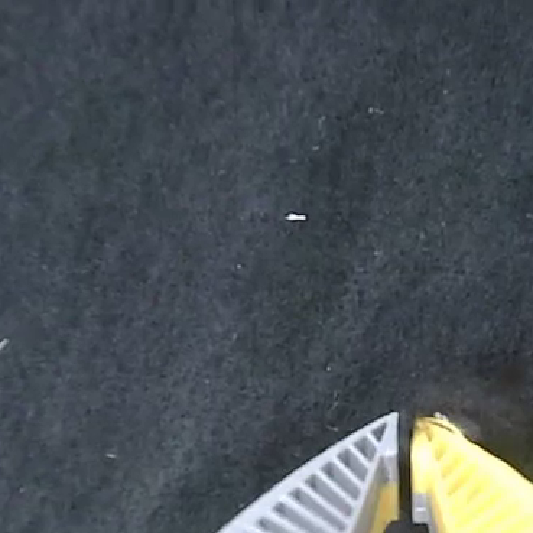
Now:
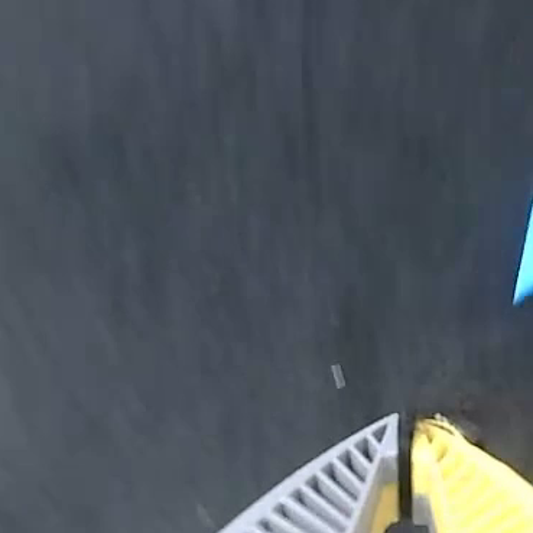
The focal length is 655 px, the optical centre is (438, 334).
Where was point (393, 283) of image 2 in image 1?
[429, 119]
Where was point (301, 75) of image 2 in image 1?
out of view
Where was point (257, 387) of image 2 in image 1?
[163, 191]
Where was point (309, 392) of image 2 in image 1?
[242, 228]
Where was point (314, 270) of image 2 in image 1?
[316, 53]
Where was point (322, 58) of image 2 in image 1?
out of view
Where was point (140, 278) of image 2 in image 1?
out of view
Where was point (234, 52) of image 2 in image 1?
out of view
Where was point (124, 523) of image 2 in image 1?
out of view
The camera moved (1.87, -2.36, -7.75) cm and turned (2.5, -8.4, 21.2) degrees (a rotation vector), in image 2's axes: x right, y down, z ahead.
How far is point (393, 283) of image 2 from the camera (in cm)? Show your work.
In image 1: (429, 119)
Lens distortion: small
Without the rotation = (429, 119) rotated by (-2.5, 8.4, -21.2) degrees = (451, 150)
Parallax in y = 150 - 283 = -133 px
Pixels from centre = 150 - 334 = -184 px
Depth = (focal length · move down - pixels from centre · move ahead) / parallax = (655 · (-2.36) - (-184) · (-7.75)) / (-133) = (-1545.8 - 1426) / (-133) = -2971.8 / (-133) = 22.3 cm
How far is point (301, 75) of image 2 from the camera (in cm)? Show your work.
In image 1: out of view, so can't triangulate
Depth ≈ 23.7 cm
